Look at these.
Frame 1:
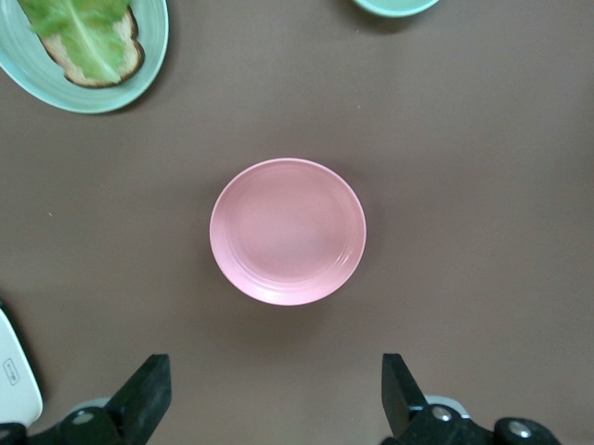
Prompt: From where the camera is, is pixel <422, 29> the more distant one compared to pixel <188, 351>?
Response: no

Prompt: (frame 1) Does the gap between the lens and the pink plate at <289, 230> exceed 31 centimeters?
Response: yes

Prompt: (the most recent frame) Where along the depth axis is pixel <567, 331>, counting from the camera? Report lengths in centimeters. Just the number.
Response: 54.0

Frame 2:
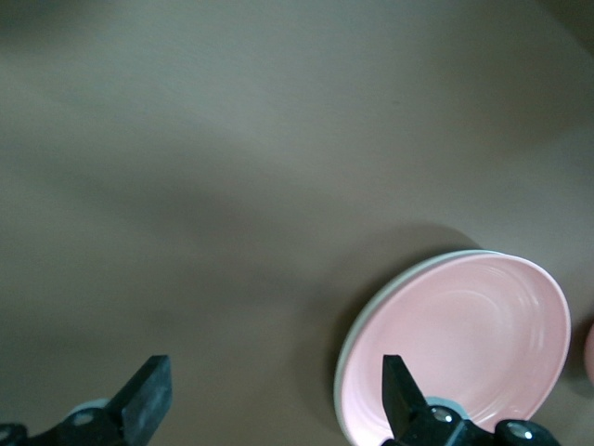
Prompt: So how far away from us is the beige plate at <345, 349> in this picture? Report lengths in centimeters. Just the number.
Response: 26.7

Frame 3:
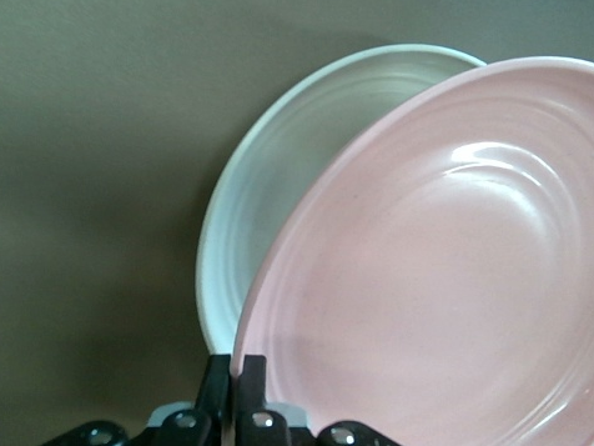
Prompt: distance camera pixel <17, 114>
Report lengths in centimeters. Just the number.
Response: 17.9

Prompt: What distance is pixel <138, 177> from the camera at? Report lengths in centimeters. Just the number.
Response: 20.3

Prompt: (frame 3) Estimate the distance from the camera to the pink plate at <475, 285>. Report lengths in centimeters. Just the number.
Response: 17.6

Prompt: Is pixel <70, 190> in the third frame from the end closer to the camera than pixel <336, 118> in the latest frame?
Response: no

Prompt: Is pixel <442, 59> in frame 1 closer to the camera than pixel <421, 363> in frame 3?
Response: no

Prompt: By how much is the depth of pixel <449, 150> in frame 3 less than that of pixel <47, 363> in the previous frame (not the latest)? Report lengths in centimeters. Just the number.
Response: 7.2

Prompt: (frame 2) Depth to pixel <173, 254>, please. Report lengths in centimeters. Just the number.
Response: 22.8

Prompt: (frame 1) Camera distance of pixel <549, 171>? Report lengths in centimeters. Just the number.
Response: 46.2

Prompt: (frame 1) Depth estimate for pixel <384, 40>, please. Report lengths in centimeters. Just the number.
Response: 41.0

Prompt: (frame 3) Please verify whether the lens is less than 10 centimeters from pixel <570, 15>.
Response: no

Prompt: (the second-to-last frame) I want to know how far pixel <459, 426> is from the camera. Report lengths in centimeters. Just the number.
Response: 9.9

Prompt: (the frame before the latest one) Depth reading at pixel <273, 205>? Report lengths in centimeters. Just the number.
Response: 23.7

